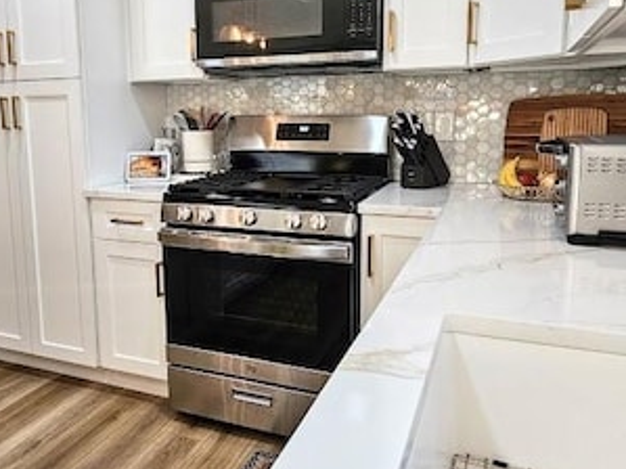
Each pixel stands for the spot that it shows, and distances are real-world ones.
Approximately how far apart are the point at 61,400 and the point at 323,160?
4.97ft

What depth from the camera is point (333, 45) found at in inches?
81.4

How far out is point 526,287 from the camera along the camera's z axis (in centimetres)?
100

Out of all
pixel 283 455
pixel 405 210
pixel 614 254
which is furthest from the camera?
pixel 405 210

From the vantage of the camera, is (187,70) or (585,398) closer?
(585,398)

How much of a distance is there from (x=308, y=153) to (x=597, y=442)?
1.83 m

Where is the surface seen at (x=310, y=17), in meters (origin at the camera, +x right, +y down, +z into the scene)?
(-0.01, -0.83, 2.09)

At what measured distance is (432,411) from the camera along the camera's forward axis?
690 mm

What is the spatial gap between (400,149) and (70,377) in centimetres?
180

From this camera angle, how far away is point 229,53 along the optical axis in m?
2.19

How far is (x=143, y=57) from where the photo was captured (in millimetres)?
2416

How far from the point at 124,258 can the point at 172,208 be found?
0.37 m

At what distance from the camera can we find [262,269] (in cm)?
205

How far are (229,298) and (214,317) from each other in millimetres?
97

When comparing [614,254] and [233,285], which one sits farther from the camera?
[233,285]

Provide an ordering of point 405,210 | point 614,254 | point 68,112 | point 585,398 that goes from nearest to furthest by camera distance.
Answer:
point 585,398, point 614,254, point 405,210, point 68,112

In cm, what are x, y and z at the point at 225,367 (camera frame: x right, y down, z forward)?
(-34, 49, 214)

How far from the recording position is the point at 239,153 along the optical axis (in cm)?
259

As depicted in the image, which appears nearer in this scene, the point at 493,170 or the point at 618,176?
the point at 618,176

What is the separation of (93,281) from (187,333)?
1.68 feet

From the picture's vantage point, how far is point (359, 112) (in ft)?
8.12

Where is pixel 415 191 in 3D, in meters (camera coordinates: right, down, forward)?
(0.38, -0.17, 2.20)

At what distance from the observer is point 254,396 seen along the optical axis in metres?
2.13
